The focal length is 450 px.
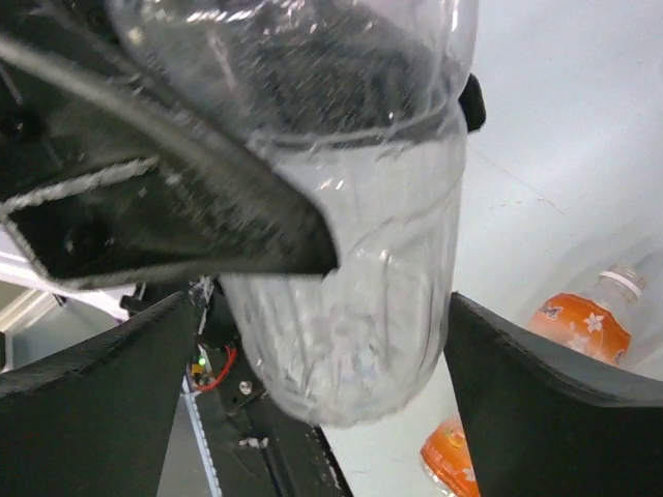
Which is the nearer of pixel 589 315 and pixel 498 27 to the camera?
pixel 589 315

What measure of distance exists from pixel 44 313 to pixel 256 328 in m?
0.76

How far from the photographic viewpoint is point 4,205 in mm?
98

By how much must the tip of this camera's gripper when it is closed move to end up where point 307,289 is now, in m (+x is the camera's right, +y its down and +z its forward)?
(0.001, -0.009, -0.055)

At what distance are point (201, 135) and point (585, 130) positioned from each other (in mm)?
485

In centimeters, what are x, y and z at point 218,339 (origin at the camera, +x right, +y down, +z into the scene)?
(-12.8, 10.2, 49.6)

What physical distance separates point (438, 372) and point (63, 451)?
375mm

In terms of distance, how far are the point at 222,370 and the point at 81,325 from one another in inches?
11.72

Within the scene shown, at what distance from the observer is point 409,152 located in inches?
3.48

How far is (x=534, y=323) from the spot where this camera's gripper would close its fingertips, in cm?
26.2

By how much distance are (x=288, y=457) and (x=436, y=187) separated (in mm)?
408

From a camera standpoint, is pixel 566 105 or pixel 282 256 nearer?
pixel 282 256

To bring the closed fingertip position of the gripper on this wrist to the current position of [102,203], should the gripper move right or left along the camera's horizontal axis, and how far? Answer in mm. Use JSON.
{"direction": "left", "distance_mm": 47}

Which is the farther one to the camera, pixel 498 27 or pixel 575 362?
pixel 498 27

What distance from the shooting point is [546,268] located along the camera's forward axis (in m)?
0.41

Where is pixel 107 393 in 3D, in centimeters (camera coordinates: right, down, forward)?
(-4.7, 3.0, 9.0)

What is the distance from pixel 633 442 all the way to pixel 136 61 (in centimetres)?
9.9

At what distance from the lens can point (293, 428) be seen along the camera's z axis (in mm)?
445

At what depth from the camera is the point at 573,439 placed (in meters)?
0.07

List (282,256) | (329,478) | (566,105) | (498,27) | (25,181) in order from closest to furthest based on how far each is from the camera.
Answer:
1. (282,256)
2. (25,181)
3. (329,478)
4. (566,105)
5. (498,27)

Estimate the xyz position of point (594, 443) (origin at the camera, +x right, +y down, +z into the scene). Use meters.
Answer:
(0.039, 0.029, 0.067)

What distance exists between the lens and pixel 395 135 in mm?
87

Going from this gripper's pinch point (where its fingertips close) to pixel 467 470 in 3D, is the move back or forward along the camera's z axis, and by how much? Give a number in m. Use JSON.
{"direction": "forward", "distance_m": 0.163}

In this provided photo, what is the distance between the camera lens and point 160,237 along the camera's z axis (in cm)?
9.5

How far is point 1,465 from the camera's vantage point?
2.40 inches

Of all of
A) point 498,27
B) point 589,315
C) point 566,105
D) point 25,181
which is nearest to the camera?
point 25,181

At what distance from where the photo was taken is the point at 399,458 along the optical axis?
1.293 feet
